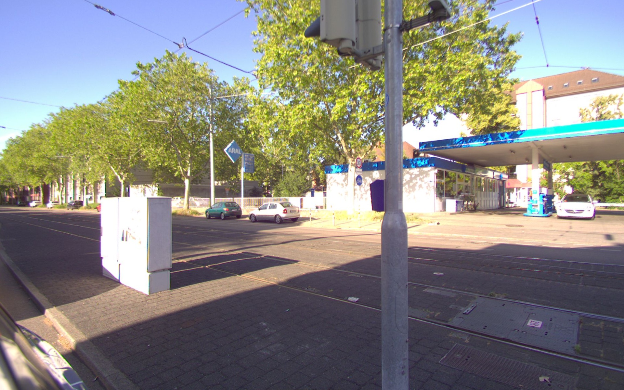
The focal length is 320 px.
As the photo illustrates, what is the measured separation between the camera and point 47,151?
198 ft

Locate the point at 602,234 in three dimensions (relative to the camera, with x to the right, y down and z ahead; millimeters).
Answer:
(11222, 1513, 12305)

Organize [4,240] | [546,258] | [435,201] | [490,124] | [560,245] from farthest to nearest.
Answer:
[490,124]
[435,201]
[4,240]
[560,245]
[546,258]

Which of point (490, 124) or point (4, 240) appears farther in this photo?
point (490, 124)

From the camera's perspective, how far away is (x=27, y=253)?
8882mm

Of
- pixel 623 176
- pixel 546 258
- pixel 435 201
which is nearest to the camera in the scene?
pixel 546 258

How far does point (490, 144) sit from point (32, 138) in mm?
72794

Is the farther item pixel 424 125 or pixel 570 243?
pixel 424 125

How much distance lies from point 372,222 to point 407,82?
18239 millimetres

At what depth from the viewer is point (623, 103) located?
41120 mm

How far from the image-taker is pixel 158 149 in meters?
35.8

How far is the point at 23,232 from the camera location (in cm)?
1514

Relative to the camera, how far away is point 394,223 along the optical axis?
18.7 metres

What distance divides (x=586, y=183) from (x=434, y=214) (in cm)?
3025

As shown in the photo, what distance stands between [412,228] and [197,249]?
11.0m

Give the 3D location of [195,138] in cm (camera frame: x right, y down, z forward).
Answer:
(-1278, -618, 3704)

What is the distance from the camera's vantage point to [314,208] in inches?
975

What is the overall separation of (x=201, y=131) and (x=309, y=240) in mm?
30201

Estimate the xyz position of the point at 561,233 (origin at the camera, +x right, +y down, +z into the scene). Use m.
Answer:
(10.21, 1.55, 13.02)

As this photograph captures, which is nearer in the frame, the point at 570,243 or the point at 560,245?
the point at 560,245

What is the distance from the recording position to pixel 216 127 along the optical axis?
116 ft

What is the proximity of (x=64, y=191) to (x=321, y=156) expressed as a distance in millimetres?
65739

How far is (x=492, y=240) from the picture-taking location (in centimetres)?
1197
